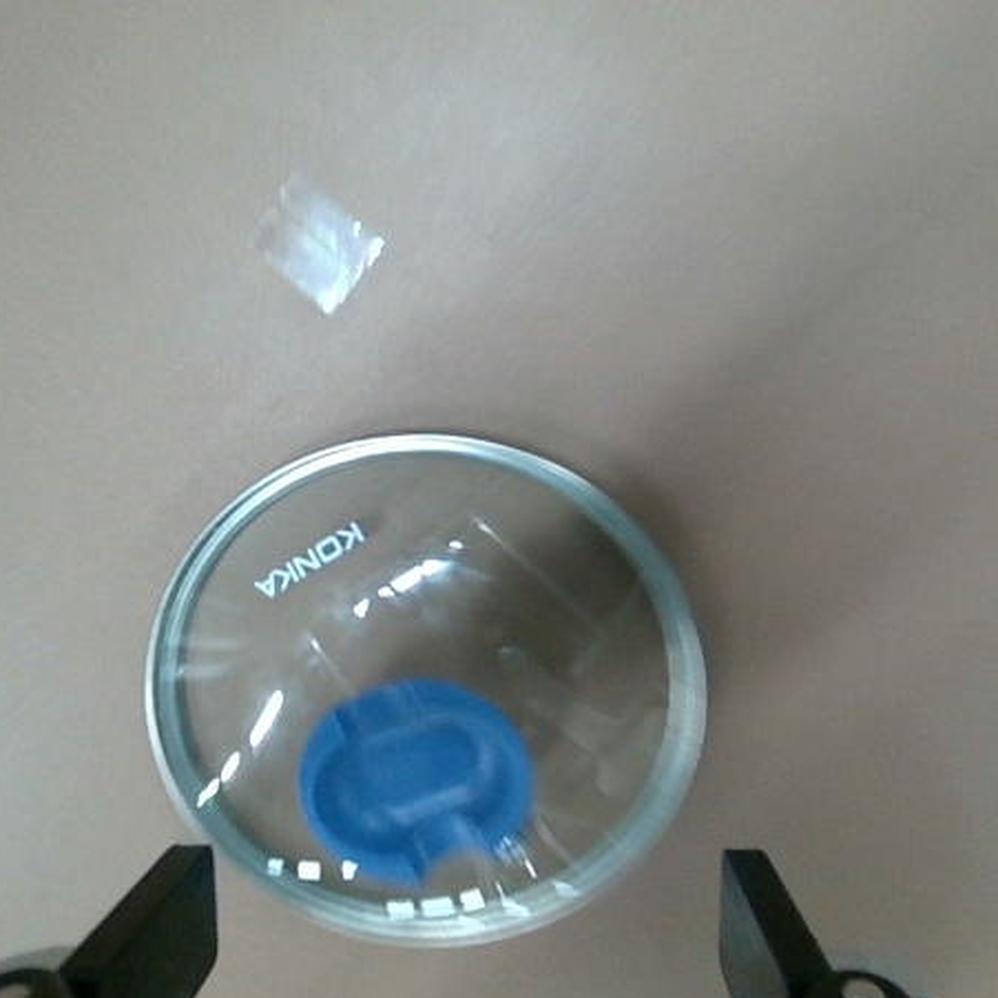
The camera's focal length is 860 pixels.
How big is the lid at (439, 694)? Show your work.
Real size ≈ 17.4 cm
Edges: (217, 516), (640, 855)
Apparent size = √((640 - 217)² + (855 - 516)²) = 542 px
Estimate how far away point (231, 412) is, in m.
0.247
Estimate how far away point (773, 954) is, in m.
0.115
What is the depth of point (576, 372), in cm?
24.7
